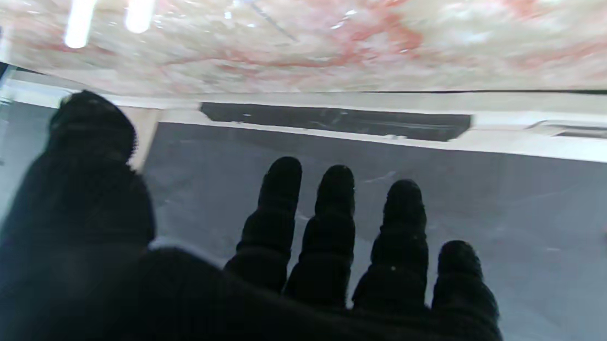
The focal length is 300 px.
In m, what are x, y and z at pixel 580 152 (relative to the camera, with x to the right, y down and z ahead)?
(0.363, -0.024, 0.393)

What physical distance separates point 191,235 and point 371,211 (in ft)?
1.31

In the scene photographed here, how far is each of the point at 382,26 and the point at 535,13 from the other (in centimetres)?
13.1

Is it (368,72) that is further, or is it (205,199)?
(205,199)

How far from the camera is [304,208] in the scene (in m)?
0.55

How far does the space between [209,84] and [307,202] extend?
1.060 ft

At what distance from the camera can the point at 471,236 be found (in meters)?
0.42

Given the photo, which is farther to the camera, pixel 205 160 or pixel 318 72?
pixel 205 160

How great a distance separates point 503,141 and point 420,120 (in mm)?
124

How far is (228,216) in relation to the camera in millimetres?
626

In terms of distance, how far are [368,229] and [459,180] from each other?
0.16 meters

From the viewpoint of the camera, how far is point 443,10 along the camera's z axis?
0.868 feet

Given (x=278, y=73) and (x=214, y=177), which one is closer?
(x=278, y=73)

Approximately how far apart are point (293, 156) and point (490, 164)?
0.33 meters

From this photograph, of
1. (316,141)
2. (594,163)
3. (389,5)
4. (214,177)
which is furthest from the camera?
(214,177)

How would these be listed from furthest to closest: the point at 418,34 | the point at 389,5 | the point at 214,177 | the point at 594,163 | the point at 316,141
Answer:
the point at 214,177
the point at 316,141
the point at 594,163
the point at 418,34
the point at 389,5

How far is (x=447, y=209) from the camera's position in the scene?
1.472ft

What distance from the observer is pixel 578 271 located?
366 mm

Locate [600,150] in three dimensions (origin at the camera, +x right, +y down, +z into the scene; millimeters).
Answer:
(381, -25, 384)

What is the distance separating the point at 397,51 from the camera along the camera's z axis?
360 millimetres

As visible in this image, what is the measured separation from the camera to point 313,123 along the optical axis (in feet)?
1.95

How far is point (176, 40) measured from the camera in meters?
0.41

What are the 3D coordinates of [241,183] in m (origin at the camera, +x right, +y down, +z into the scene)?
(-0.131, 0.027, 0.634)
